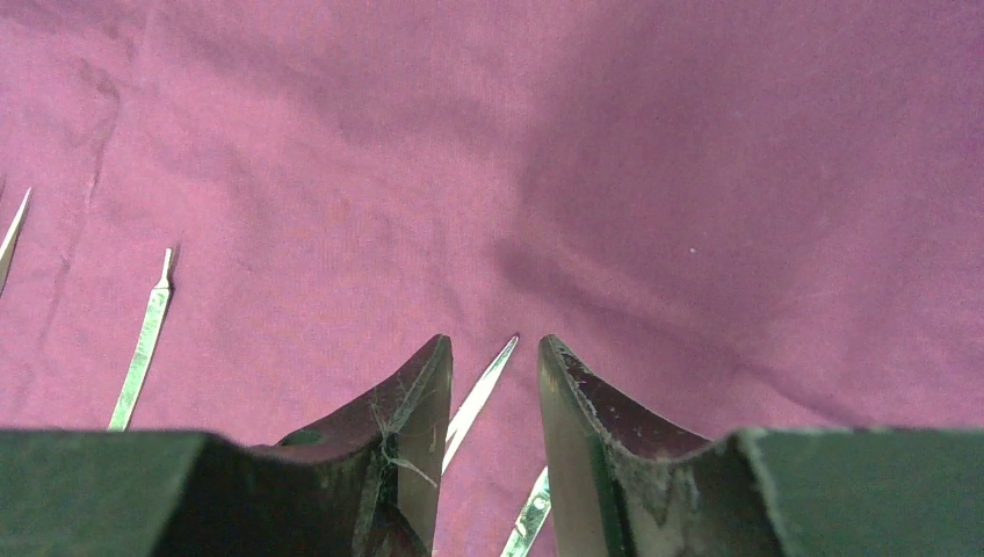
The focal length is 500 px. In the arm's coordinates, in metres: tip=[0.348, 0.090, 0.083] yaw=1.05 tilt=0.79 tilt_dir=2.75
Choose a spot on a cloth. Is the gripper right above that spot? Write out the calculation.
Cloth: at (664, 180)
Going straight down, the gripper lands at: (518, 308)
Offset right in the picture ≈ 0.062 m
Offset up in the picture ≈ 0.055 m
Picture right, in the arm's axes = (cos(yaw), sin(yaw)) = (cos(1.05), sin(1.05)) = (0.498, 0.867)
Picture up, in the arm's axes = (-sin(yaw), cos(yaw)) = (-0.867, 0.498)
Move = offset right × picture right + offset up × picture up = 0.062 × (0.498, 0.867) + 0.055 × (-0.867, 0.498) = (-0.017, 0.081) m
Target = tip + move = (0.348, 0.090) + (-0.017, 0.081) = (0.331, 0.171) m
Distance to move = √((-0.017)² + 0.081²) = 0.083 m
Lined up (within 0.02 m)? 0.083 ≥ 0.02, so no
